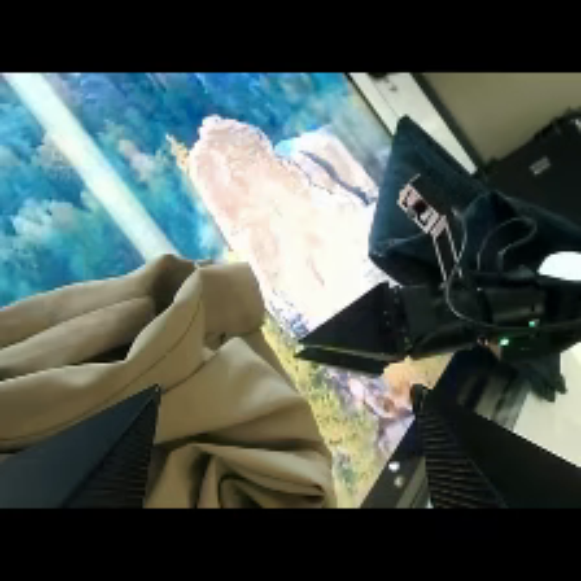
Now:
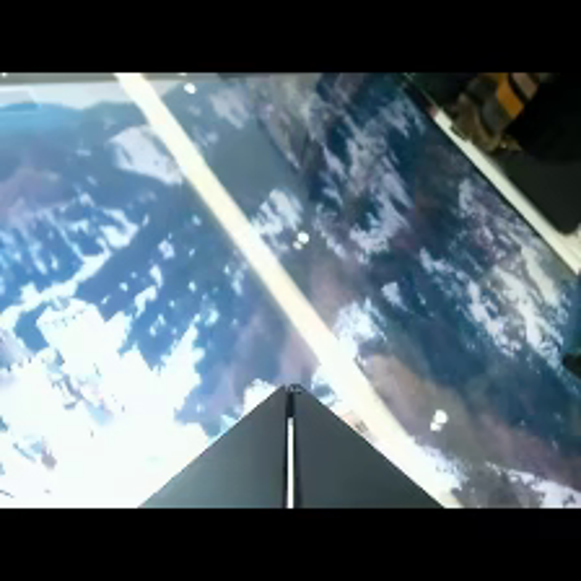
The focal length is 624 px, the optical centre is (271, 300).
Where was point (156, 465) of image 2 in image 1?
out of view
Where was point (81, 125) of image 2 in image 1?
out of view
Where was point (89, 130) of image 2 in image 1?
out of view
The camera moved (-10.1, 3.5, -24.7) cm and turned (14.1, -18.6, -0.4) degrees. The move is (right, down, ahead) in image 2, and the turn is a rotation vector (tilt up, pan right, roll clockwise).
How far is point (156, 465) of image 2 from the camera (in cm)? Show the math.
Same point in image 1: out of view, so can't triangulate
Depth by eye ≈ 53.9 cm
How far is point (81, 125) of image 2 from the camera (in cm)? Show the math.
Same point in image 1: out of view, so can't triangulate
Depth by eye ≈ 77.0 cm
